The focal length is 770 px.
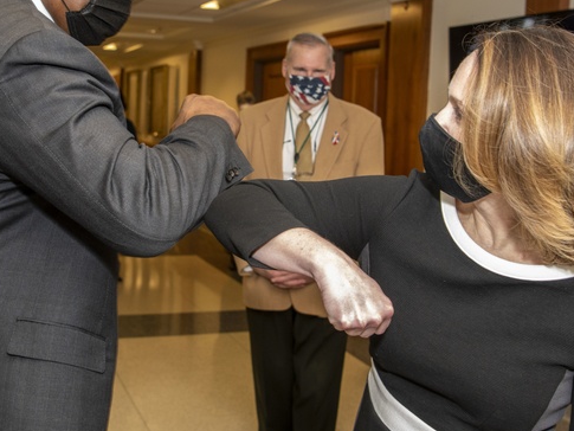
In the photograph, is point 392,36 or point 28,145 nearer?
point 28,145

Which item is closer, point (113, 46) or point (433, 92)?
point (433, 92)

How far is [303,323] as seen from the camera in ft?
9.94

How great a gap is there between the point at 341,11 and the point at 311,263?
24.3ft

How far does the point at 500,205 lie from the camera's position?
126cm

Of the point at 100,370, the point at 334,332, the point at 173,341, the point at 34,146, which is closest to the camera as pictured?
the point at 34,146

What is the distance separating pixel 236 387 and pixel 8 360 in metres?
3.31

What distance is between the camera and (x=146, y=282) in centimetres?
696

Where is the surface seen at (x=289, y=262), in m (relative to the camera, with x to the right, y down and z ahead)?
(0.00, 0.07, 1.20)

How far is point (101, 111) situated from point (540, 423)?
2.69 ft

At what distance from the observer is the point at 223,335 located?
5.36 m

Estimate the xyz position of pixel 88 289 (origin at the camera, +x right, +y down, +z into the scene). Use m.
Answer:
(-0.32, 0.12, 1.22)

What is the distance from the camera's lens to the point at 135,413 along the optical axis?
12.8 ft

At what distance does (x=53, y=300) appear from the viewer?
1.18 metres

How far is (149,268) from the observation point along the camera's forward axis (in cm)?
771

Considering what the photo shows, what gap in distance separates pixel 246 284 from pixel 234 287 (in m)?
4.03

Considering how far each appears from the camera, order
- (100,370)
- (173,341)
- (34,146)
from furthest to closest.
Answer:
(173,341), (100,370), (34,146)

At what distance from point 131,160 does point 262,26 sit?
9.18 metres

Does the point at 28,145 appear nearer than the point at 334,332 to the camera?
Yes

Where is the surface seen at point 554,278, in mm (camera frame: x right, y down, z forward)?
(399, 94, 1188)

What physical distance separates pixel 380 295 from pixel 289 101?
2.04m

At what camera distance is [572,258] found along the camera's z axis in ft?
3.78

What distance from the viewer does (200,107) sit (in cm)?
126
